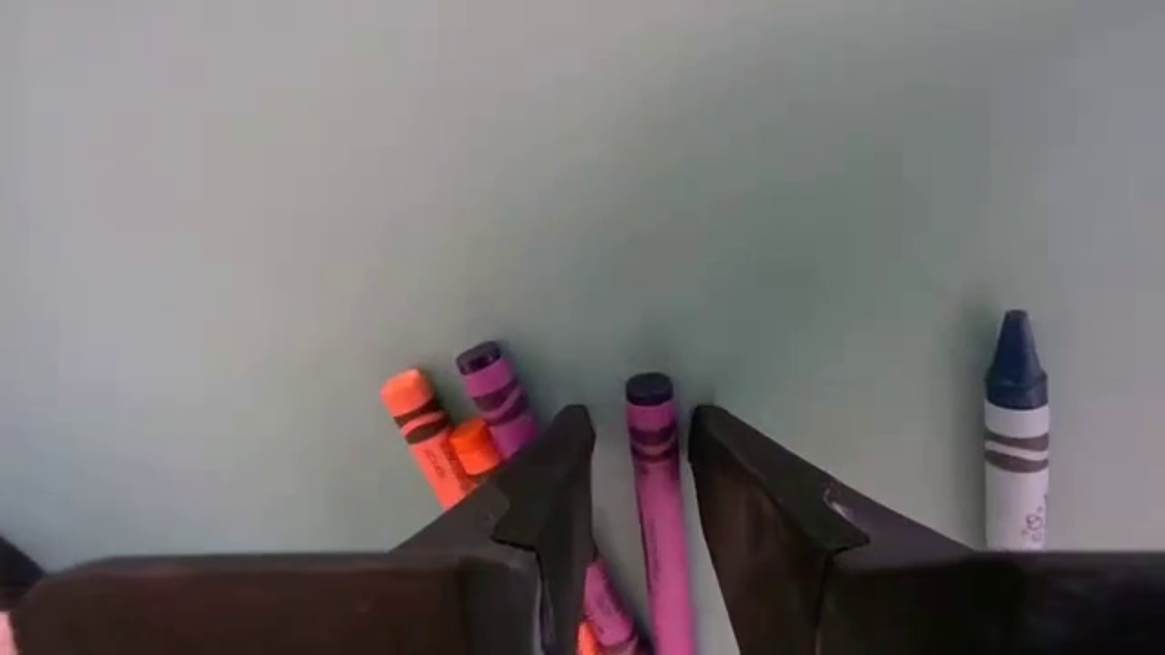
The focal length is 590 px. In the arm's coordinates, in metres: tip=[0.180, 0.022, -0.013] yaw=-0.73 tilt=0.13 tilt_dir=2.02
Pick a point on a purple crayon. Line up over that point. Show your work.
Purple crayon: at (654, 492)
Where the gripper would land: (642, 437)
Gap right in the picture ≈ 0.003 m
Gap up in the picture ≈ -0.003 m
Picture right, in the arm's axes = (cos(yaw), sin(yaw)) = (cos(-0.73), sin(-0.73)) = (0.745, -0.667)
Picture up, in the arm's axes = (-sin(yaw), cos(yaw)) = (0.667, 0.745)
Move = gap right × picture right + gap up × picture up = 0.003 × (0.745, -0.667) + (-0.003) × (0.667, 0.745) = (0.000, -0.004) m
Goal = tip + move = (0.180, 0.022) + (0.000, -0.004) = (0.180, 0.018) m
Distance to move = √(0.000² + (-0.004)²) = 0.004 m
Lined up before moving (within 0.02 m)? 0.004 < 0.02, so yes
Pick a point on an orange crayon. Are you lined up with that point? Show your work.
Orange crayon: at (423, 437)
Where the gripper would land: (642, 437)
Gap right in the picture ≈ -0.036 m
Gap up in the picture ≈ 0.006 m
Picture right, in the arm's axes = (cos(yaw), sin(yaw)) = (cos(-0.73), sin(-0.73)) = (0.745, -0.667)
Picture up, in the arm's axes = (-sin(yaw), cos(yaw)) = (0.667, 0.745)
Move = gap right × picture right + gap up × picture up = -0.036 × (0.745, -0.667) + 0.006 × (0.667, 0.745) = (-0.023, 0.028) m
Goal = tip + move = (0.180, 0.022) + (-0.023, 0.028) = (0.157, 0.050) m
Distance to move = √((-0.023)² + 0.028²) = 0.036 m
Lined up (within 0.02 m)? 0.036 ≥ 0.02, so no
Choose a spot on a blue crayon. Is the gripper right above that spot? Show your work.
Blue crayon: at (1018, 428)
Where the gripper would land: (642, 437)
Gap right in the picture ≈ 0.057 m
Gap up in the picture ≈ 0.010 m
Picture right, in the arm's axes = (cos(yaw), sin(yaw)) = (cos(-0.73), sin(-0.73)) = (0.745, -0.667)
Picture up, in the arm's axes = (-sin(yaw), cos(yaw)) = (0.667, 0.745)
Move = gap right × picture right + gap up × picture up = 0.057 × (0.745, -0.667) + 0.010 × (0.667, 0.745) = (0.049, -0.031) m
Goal = tip + move = (0.180, 0.022) + (0.049, -0.031) = (0.229, -0.009) m
Distance to move = √(0.049² + (-0.031)²) = 0.058 m
Lined up (within 0.02 m)? 0.058 ≥ 0.02, so no
